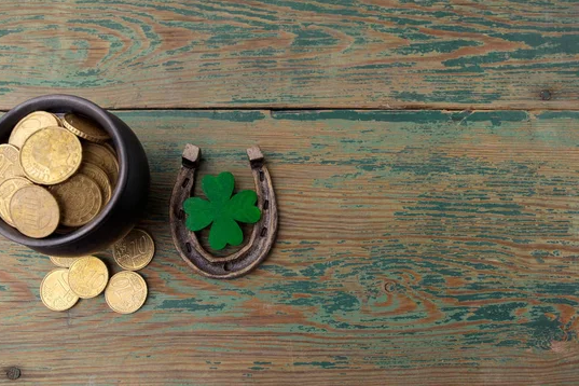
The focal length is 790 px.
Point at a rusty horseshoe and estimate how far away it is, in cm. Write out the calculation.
Location: (258, 232)
Edges: (197, 147), (234, 277)
Span in pixels = √((234 − 197)² + (277 − 147)²) = 135 px
Physical span ≈ 6.3 cm
Distance = focal length × physical span / span in pixels = 790 × 6.3 / 135 = 36.9 cm
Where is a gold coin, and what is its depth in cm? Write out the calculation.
Location: (51, 155)
Edges: (22, 167), (80, 143)
Span in pixels = √((80 − 22)² + (167 − 143)²) = 63 px
Physical span ≈ 2.6 cm
Distance = focal length × physical span / span in pixels = 790 × 2.6 / 63 = 32.6 cm
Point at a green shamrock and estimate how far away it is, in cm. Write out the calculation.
Location: (221, 210)
Edges: (196, 231), (244, 190)
Span in pixels = √((244 − 196)² + (231 − 190)²) = 63 px
Physical span ≈ 2.9 cm
Distance = focal length × physical span / span in pixels = 790 × 2.9 / 63 = 36.4 cm
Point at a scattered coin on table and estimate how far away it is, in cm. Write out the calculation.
Location: (57, 291)
Edges: (51, 272), (63, 309)
Span in pixels = √((63 − 51)² + (309 − 272)²) = 39 px
Physical span ≈ 1.8 cm
Distance = focal length × physical span / span in pixels = 790 × 1.8 / 39 = 36.5 cm
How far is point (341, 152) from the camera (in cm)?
37.6
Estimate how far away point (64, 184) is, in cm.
32.7
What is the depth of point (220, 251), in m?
0.370
